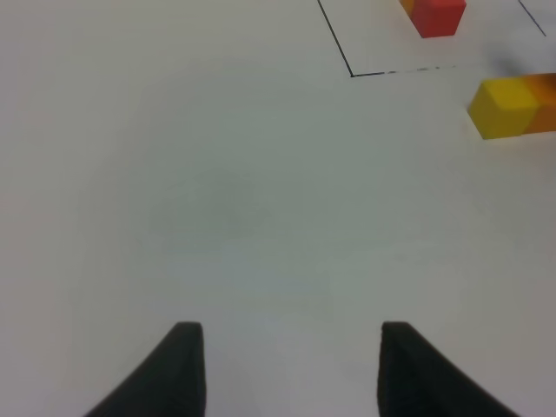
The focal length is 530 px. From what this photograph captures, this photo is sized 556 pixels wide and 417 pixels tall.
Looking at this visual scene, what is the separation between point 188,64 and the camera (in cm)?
53.4

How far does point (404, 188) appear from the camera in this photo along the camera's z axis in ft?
1.479

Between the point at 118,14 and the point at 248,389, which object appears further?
the point at 118,14

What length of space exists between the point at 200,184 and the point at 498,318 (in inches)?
9.84

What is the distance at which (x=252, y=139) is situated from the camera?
474 mm

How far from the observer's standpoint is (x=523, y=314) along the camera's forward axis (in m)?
0.384

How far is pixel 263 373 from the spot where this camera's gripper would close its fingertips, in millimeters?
231

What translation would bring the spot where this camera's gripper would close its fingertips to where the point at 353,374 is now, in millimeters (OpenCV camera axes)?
(43, 76, 222)

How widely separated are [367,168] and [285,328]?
172 mm

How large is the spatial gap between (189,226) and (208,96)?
15.6cm

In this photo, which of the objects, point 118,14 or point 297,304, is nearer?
point 297,304

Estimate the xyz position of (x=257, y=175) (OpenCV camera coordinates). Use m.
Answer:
(-0.021, -0.031, 0.448)

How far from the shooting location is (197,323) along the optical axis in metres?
0.357

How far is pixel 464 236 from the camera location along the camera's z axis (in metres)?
0.425

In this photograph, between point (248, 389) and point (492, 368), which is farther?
point (492, 368)

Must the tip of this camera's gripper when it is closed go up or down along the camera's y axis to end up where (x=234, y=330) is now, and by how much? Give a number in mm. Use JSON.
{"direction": "down", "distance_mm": 50}

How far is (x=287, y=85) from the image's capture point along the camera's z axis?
1.724ft

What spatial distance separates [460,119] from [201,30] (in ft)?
0.939

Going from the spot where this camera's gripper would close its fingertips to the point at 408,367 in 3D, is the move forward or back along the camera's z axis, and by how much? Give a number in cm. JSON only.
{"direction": "back", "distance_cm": 2.4}

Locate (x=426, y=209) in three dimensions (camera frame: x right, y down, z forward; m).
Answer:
(0.119, -0.002, 0.439)

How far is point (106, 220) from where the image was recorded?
1.334 feet

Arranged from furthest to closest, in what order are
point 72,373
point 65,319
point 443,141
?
point 443,141 > point 65,319 > point 72,373

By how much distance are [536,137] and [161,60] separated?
373mm

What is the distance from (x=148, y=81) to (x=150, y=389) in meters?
0.465

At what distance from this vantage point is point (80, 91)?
1.629ft

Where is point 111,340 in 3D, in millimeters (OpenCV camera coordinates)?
(-112, 84, 347)

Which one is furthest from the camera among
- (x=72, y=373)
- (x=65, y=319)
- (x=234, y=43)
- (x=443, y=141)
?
(x=234, y=43)
